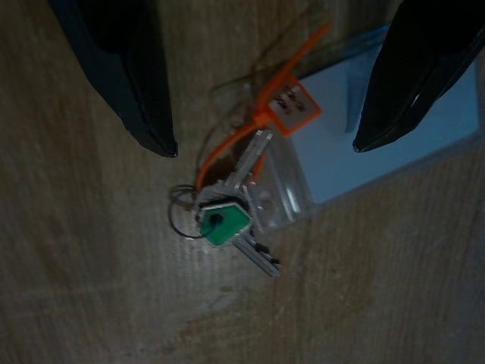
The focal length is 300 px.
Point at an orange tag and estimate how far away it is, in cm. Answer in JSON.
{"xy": [292, 105], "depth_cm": 11.1}
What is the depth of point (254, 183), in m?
0.126
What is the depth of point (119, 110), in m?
0.077
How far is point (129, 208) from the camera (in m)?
0.122
